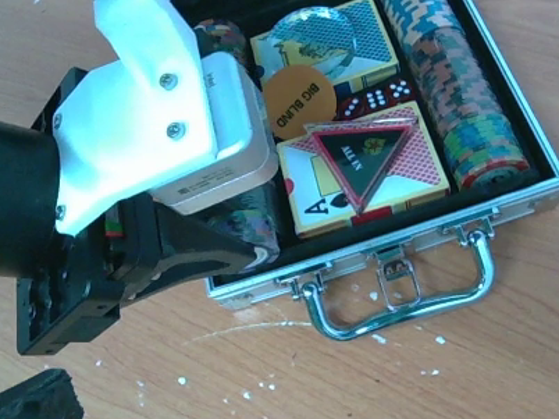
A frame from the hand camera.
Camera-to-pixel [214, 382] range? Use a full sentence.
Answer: Looking through the camera, pixel [214, 382] is about 31.7 centimeters away.
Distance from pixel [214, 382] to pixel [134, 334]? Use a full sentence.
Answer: The vector from pixel [134, 334] to pixel [214, 382] has a length of 6.4 centimeters.
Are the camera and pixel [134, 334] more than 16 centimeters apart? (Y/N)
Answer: Y
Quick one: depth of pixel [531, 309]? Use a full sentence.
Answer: The image puts pixel [531, 309] at a depth of 28.3 centimeters.
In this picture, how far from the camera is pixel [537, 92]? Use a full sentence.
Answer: The distance from the camera to pixel [537, 92] is 33.8 centimeters.
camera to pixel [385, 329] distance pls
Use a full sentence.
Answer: From the viewpoint of this photo, pixel [385, 329] is 30.1 centimeters away.
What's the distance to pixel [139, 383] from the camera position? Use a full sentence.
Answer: Pixel [139, 383] appears at a camera distance of 33.0 centimeters.
